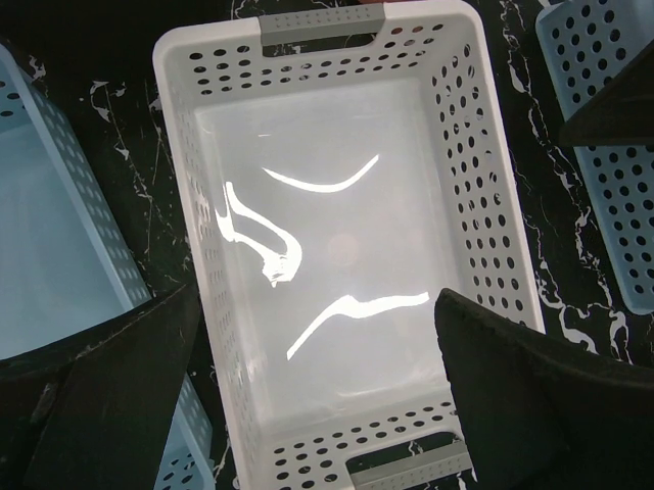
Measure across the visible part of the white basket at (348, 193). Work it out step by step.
Physical size ≈ 20.5 cm
Edges: (197, 272), (518, 207)
Apparent size = √((518 − 197)² + (272 − 207)²) = 328 px
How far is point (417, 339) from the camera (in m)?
0.331
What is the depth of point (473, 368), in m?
0.111
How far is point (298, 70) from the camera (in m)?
0.290
